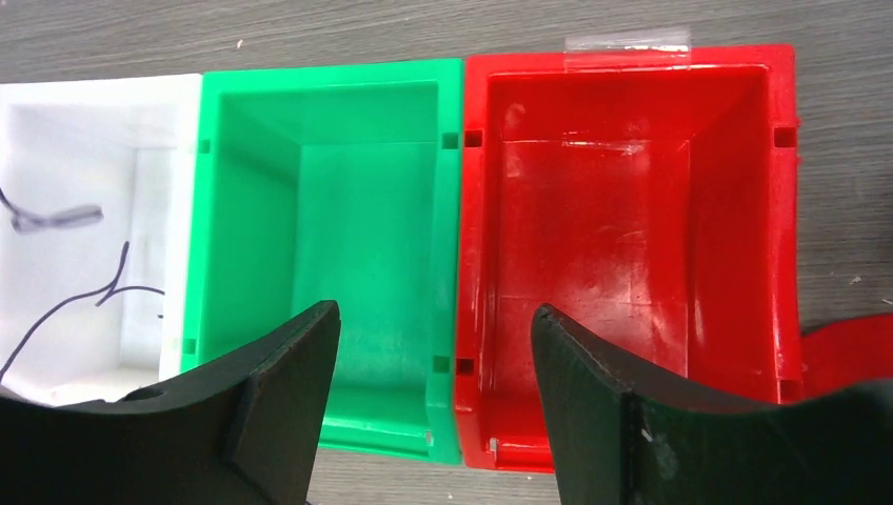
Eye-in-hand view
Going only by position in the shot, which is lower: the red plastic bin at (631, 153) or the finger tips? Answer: the finger tips
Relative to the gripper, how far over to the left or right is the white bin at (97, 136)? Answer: 7.9 inches left
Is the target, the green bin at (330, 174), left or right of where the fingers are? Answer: left
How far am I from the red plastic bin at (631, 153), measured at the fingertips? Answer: 6.2 inches
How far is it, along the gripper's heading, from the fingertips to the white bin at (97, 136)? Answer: 5.8 inches
